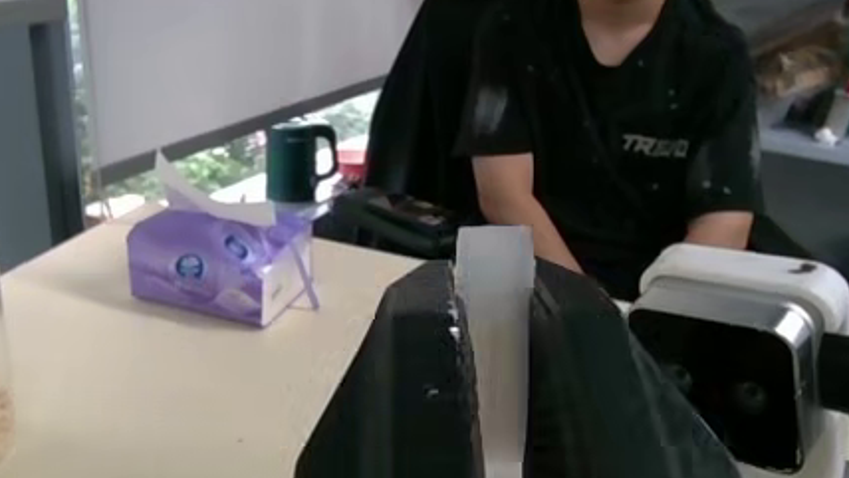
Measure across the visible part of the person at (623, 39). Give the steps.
Physical size ≈ 36.4 cm
Endpoints: (473, 52), (738, 30)
Size in the image = √((738 - 473)² + (52 - 30)²) = 266 px
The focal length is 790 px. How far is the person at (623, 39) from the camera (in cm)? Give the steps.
Depth = focal length · physical size / size in the image = 790 · 36.4 / 266 = 108.1 cm
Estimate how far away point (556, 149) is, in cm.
109.0
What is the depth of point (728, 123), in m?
1.06
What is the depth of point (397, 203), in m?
1.17
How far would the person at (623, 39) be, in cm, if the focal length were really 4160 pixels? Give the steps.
Depth = focal length · physical size / size in the image = 4160 · 36.4 / 266 = 569.3 cm
